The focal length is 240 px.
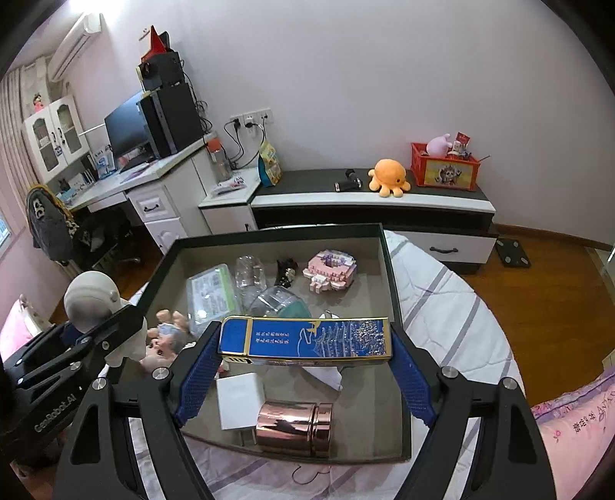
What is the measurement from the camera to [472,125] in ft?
2.79

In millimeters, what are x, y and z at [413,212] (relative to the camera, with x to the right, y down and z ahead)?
(482, -224, 947)

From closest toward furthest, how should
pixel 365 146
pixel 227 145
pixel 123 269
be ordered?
1. pixel 365 146
2. pixel 227 145
3. pixel 123 269

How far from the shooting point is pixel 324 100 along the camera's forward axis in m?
0.99

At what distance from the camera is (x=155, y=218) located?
1029 millimetres

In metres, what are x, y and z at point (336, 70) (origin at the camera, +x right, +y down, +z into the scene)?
(0.160, -0.932, 0.852)

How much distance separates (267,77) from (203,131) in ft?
1.57

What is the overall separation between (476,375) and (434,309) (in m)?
0.09

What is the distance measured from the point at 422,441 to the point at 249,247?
286mm

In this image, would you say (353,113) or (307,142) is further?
(307,142)

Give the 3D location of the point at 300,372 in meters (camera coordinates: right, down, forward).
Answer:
(-0.003, 0.101, 0.205)

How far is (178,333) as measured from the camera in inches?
8.52

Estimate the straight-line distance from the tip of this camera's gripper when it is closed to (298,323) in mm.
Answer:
29

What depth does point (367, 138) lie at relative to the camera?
3.561 ft

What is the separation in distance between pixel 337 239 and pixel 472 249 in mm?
1053

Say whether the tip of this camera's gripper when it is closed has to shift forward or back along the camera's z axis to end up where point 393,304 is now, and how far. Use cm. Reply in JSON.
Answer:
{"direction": "forward", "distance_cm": 6.5}

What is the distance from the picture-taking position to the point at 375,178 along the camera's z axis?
989mm

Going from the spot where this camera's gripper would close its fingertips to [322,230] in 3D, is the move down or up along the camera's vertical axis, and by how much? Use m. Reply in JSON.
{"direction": "up", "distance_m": 0.075}

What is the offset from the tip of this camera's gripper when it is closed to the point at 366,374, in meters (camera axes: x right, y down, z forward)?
(0.056, 0.063, 0.064)

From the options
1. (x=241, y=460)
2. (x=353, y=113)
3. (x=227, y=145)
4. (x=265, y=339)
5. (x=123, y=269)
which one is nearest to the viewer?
(x=265, y=339)

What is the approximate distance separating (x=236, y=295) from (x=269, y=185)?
1.05 m

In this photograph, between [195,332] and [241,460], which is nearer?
[241,460]

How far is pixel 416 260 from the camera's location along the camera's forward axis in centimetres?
27.8

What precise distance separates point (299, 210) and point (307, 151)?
402mm

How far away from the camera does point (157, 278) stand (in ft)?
0.86

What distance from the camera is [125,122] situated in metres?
1.00
